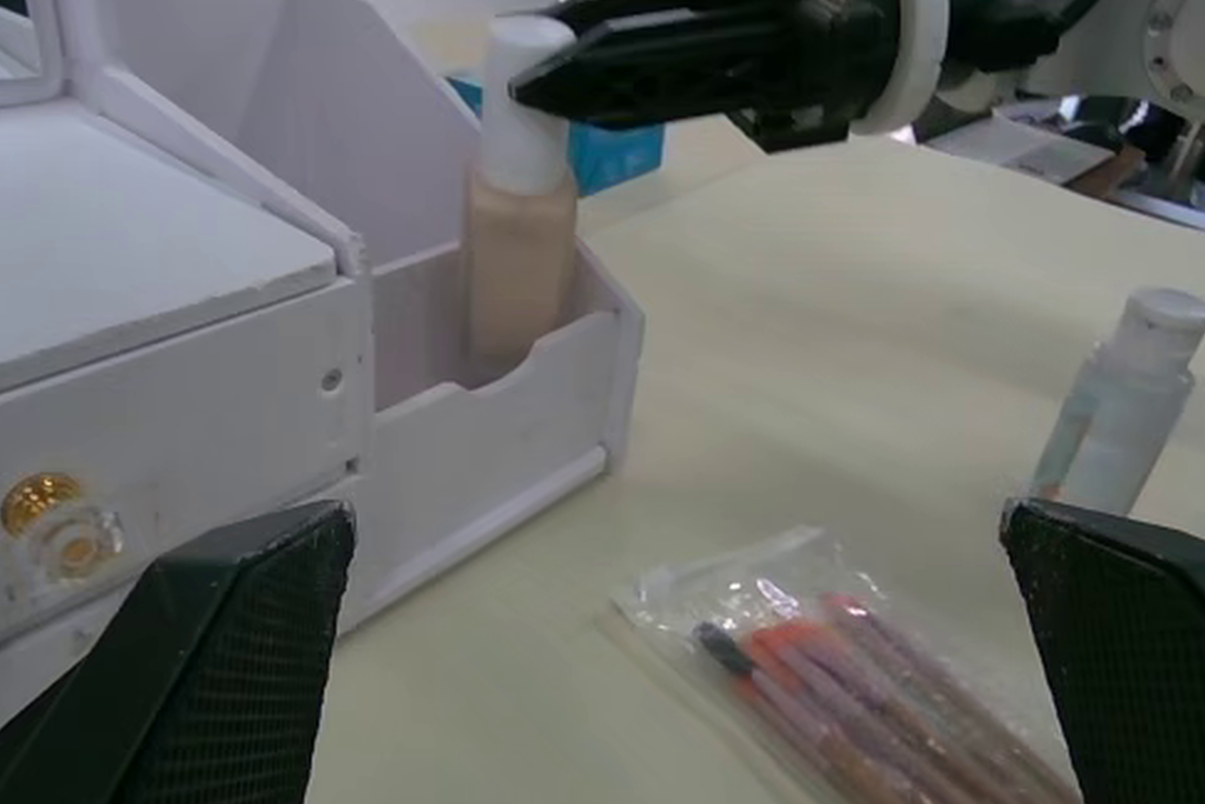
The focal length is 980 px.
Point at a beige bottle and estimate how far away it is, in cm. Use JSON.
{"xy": [520, 238], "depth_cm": 29.2}
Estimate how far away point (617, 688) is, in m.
0.273
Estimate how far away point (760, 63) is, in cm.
26.7
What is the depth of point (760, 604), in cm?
30.5
